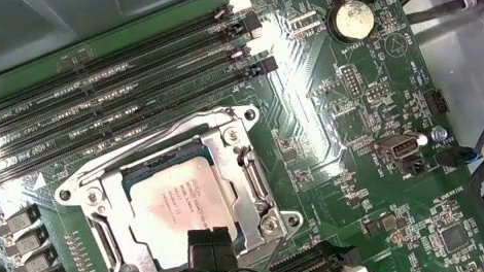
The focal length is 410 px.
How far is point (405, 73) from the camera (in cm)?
20.8
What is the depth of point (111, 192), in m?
0.185
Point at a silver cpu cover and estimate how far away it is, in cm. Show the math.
Position in the image: (212, 184)
Opposite edges: (97, 240), (264, 172)
Apparent size = sqrt((264 - 97)^2 + (240 - 172)^2) = 180 px
Real size: about 8.3 cm
Depth = focal length * real size / apparent size = 410 * 8.3 / 180 = 18.9 cm
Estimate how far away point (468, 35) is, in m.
0.227
